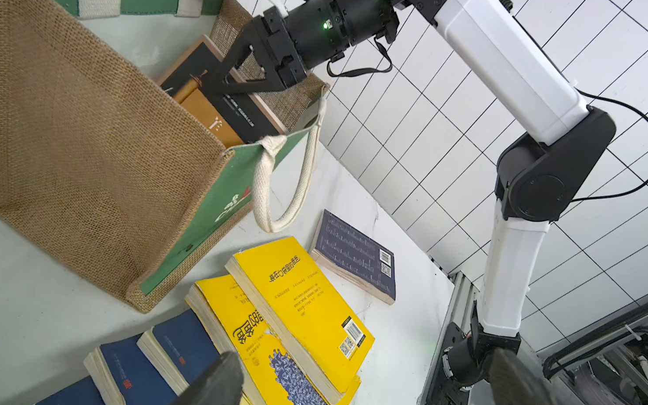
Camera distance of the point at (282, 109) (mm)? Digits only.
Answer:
441
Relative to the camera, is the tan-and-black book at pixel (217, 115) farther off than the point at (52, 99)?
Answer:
yep
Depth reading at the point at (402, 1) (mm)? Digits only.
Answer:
278
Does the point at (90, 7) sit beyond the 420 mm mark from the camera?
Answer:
nope
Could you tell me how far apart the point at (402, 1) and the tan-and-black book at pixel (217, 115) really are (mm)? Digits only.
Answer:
233
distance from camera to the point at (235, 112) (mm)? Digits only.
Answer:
359
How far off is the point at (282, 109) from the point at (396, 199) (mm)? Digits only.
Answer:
484
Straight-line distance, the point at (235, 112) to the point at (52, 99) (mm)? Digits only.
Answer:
152
